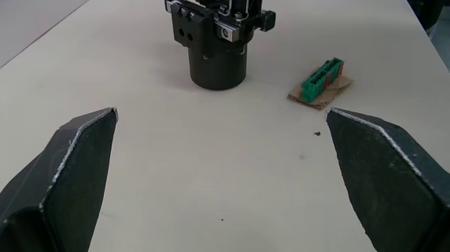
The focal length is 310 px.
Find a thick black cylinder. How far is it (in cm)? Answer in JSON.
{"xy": [222, 71], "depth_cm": 23.8}
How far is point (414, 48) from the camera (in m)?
0.268
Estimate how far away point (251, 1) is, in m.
0.208
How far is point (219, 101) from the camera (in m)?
0.231
